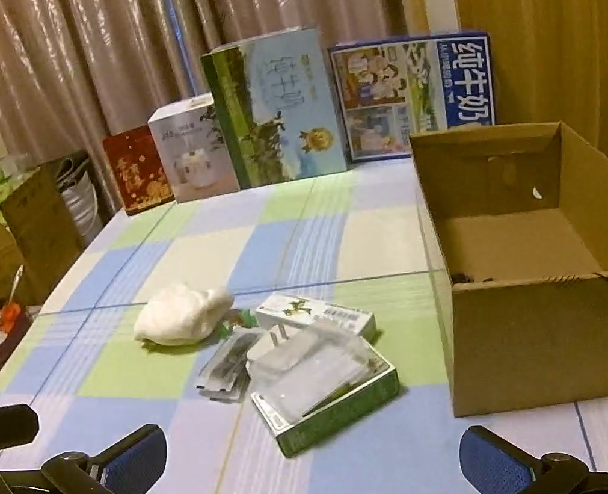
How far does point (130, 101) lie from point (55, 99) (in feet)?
1.260

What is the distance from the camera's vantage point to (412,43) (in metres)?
0.708

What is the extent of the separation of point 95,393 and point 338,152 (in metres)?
0.565

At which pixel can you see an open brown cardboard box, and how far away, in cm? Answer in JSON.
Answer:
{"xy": [574, 339], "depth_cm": 27.6}

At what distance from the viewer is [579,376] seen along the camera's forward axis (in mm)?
294

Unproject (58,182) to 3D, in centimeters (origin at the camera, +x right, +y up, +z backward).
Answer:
(-95.0, 28.5, -156.5)

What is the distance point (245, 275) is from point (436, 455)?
36.0cm

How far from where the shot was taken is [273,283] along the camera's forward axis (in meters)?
0.565

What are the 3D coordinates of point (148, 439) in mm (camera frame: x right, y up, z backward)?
(-40, -48, -102)

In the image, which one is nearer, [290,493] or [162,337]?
[290,493]

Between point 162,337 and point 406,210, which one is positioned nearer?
point 162,337

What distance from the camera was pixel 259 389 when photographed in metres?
0.375

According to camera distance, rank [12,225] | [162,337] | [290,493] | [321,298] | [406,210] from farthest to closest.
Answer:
[12,225] → [406,210] → [321,298] → [162,337] → [290,493]

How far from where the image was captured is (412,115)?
0.777 meters

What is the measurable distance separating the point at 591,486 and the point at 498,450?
3.0 cm

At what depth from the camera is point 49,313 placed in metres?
0.645

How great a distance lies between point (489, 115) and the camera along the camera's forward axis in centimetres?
74.3

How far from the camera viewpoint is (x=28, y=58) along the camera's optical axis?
1.611m
